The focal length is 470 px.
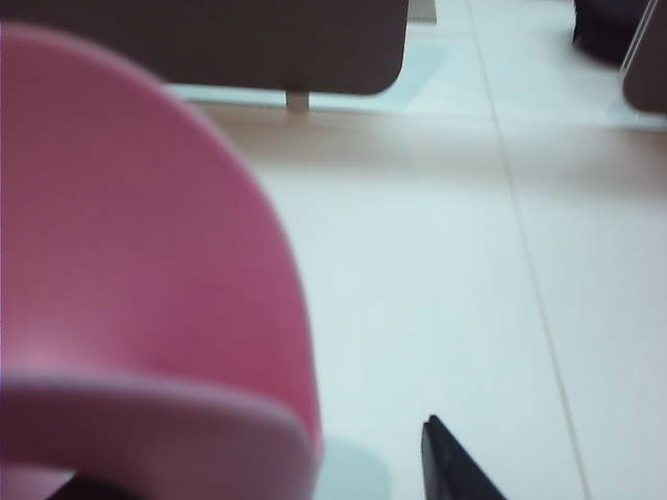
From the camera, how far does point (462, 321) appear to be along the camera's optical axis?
295mm

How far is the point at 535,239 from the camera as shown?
35.0 centimetres

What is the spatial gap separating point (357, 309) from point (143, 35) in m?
0.339

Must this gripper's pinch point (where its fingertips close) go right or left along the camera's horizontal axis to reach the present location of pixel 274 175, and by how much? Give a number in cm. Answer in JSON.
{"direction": "left", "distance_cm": 4.7}

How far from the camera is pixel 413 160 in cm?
42.2

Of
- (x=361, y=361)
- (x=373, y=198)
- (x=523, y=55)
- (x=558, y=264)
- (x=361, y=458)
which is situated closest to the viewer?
(x=361, y=458)

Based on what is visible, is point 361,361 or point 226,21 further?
point 226,21

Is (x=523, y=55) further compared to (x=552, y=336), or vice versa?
(x=523, y=55)

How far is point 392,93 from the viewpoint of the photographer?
1.690 feet

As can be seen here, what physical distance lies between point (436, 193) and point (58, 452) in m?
0.345

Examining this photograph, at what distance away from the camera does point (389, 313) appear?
299mm

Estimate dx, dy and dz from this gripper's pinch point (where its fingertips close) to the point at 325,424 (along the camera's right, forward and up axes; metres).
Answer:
(0.002, 0.151, -0.054)

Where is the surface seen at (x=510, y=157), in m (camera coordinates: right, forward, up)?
(0.153, 0.426, 0.081)

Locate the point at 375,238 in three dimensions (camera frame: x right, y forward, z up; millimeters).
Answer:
(27, 349, 8)

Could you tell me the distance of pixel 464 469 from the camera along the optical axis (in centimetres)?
8.7

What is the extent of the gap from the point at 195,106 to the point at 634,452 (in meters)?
0.458

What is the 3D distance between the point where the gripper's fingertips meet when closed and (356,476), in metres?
0.151

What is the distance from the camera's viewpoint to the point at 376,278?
1.049ft

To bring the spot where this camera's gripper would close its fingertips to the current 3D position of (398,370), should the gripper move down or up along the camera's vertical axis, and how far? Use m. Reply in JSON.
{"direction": "down", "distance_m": 0.032}

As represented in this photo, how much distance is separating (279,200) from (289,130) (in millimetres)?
108

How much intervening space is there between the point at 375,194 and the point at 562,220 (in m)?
0.145

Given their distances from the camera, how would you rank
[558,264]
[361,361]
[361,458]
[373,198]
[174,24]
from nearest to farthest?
[361,458] < [361,361] < [558,264] < [373,198] < [174,24]

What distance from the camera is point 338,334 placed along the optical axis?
11.30 inches

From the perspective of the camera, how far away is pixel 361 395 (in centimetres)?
25.8

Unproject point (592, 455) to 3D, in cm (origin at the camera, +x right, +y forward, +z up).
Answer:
(12.6, 23.6, -10.3)

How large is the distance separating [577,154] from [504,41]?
0.873ft

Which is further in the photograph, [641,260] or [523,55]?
[523,55]
